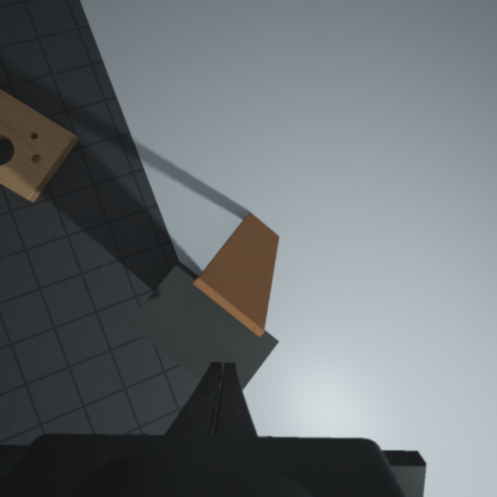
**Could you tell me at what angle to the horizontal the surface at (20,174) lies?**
Roughly 0 deg.

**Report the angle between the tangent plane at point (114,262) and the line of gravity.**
Roughly 90 deg.

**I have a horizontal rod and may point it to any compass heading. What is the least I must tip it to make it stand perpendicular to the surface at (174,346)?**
Roughly 90 deg.

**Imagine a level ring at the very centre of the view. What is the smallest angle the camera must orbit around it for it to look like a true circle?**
Roughly 10 deg.

